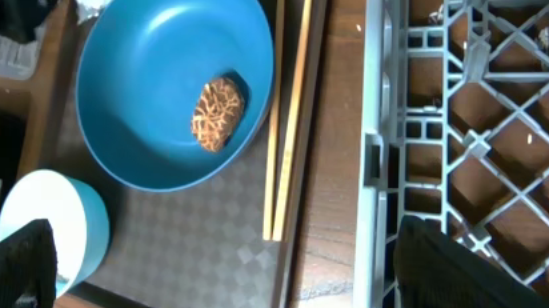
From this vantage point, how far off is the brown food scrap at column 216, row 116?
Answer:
36.9 cm
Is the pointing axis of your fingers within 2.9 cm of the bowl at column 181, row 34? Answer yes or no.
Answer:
No
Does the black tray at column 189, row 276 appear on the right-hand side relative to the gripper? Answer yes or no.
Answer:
No
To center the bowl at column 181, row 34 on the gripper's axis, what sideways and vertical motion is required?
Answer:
Left by 5.0 cm; down by 5.1 cm
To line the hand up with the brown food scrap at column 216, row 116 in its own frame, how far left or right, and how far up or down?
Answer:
Left by 1.3 cm; down by 9.8 cm
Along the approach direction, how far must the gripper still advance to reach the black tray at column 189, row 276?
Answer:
20.9 cm
